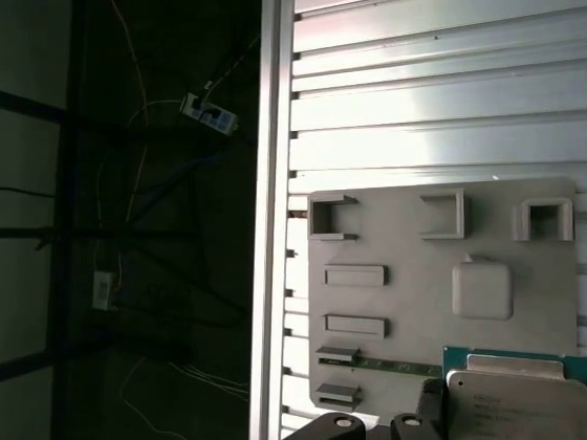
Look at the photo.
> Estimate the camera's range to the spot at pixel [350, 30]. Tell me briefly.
The spot at pixel [350, 30] appears at a camera distance of 38.7 cm.
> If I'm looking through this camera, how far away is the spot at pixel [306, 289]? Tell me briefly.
From where the picture was taken, the spot at pixel [306, 289] is about 38.9 cm away.
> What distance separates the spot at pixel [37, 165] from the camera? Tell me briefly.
The estimated depth of the spot at pixel [37, 165] from the camera is 142.6 cm.
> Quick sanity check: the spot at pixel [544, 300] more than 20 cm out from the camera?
yes
